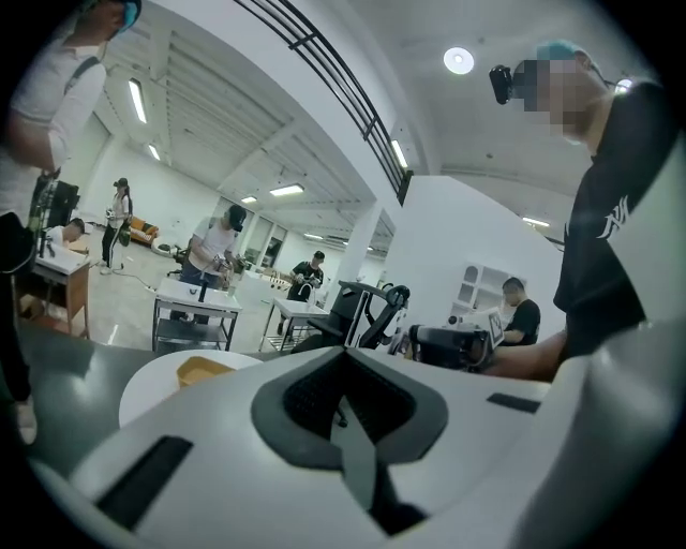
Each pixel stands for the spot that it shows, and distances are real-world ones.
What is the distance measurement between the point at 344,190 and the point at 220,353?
306.5 centimetres

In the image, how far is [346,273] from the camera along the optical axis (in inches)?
90.86

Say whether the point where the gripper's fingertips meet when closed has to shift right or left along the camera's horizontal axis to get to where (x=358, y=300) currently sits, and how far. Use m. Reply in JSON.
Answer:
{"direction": "right", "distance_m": 0.168}

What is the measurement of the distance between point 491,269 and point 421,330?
2571 millimetres

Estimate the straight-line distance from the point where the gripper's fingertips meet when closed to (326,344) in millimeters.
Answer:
976

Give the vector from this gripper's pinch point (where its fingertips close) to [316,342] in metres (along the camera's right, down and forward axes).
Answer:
(-0.217, 0.562, 1.217)

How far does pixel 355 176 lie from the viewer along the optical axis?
1959 mm

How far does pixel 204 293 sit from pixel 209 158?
12.851ft

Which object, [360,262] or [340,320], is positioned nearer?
[340,320]

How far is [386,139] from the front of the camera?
2.40 metres

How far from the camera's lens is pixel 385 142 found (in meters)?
2.41

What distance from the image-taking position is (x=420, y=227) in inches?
107.19

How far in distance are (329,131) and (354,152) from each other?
0.44 m

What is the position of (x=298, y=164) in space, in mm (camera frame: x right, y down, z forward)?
(-725, -1832, 2441)

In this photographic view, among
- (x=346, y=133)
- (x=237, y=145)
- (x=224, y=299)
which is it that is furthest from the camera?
(x=237, y=145)

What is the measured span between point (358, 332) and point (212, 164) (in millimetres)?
5033

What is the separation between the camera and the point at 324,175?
2.58 metres

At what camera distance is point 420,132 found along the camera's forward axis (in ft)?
9.99

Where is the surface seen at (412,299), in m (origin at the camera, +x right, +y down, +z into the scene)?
(1.152, 0.459, 2.485)

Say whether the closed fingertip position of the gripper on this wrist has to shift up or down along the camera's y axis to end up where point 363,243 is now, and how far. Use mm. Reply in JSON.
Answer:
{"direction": "up", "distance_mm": 462}

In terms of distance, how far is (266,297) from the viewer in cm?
402.8

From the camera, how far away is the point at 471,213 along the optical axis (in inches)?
88.06

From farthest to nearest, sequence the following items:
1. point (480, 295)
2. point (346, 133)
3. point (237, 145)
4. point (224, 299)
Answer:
point (237, 145) > point (480, 295) > point (346, 133) > point (224, 299)

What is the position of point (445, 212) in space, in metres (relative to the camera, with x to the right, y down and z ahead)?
(1.856, -1.045, 2.509)

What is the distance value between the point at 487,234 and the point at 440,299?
1.31m

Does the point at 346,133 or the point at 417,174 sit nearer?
the point at 346,133

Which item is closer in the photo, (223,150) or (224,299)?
(224,299)
